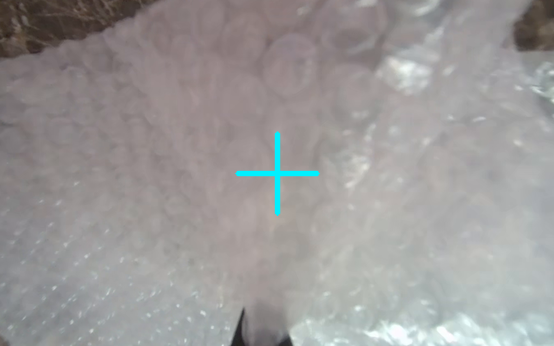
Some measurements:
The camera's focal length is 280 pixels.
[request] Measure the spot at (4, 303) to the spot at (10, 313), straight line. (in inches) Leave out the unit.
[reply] 0.3
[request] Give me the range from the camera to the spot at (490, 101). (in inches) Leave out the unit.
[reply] 4.2
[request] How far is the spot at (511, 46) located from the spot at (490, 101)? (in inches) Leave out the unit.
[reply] 0.7
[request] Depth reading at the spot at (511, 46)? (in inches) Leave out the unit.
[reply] 4.0
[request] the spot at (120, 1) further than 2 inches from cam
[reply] Yes.
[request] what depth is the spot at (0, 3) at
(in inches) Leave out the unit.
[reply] 3.6
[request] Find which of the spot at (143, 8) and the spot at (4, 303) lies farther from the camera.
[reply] spot at (4, 303)
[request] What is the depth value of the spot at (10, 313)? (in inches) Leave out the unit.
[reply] 5.7
